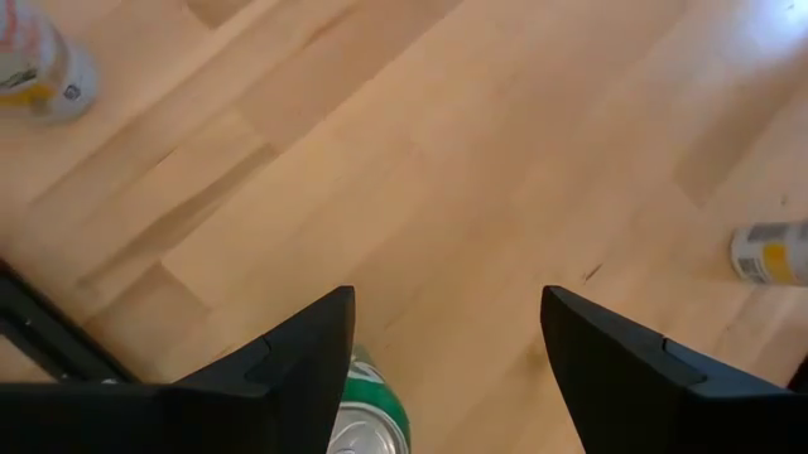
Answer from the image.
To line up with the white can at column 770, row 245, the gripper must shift right.
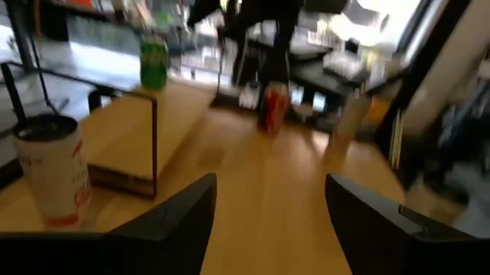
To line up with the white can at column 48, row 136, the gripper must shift left.
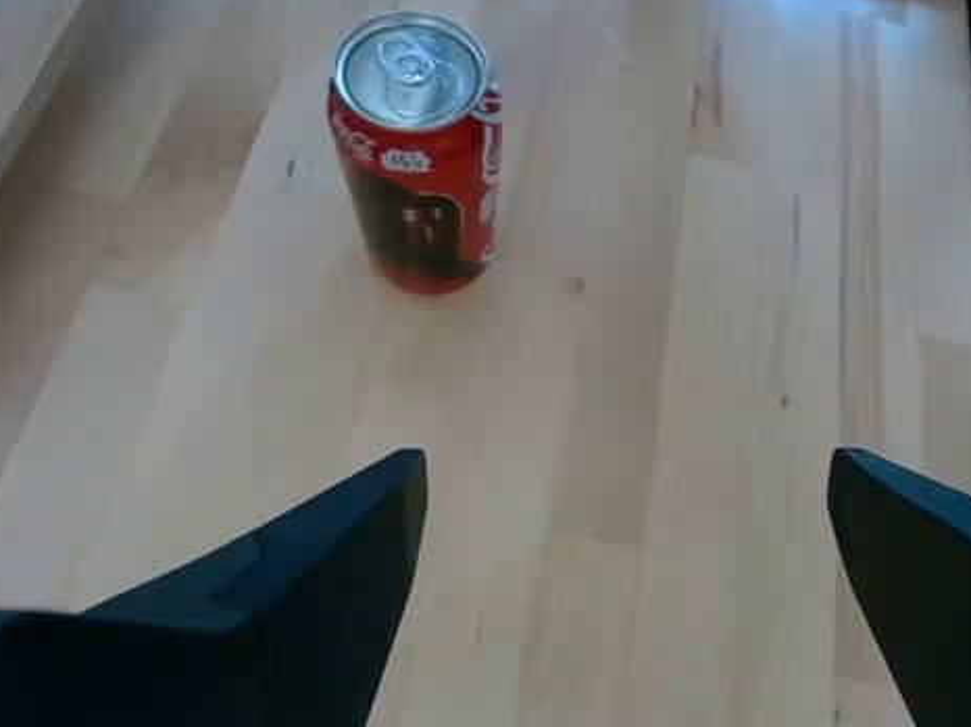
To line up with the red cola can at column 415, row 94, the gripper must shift left.
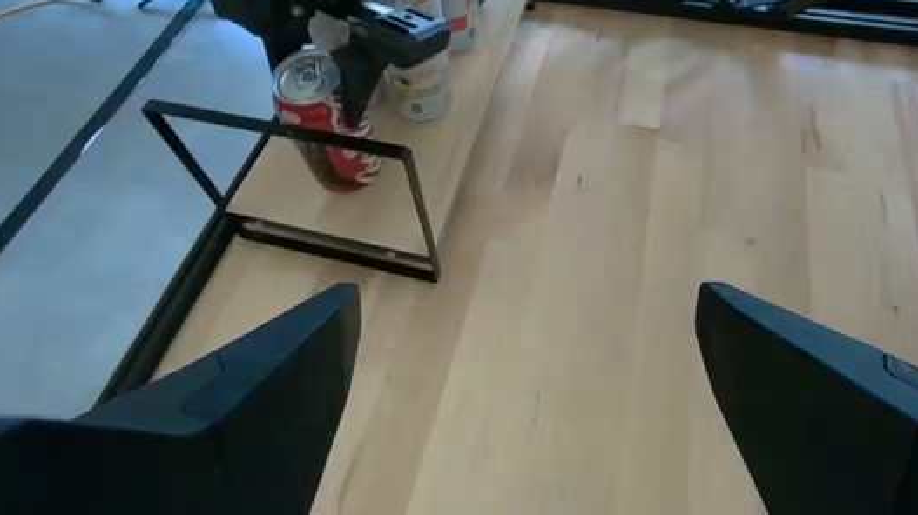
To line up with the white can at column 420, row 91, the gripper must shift left.
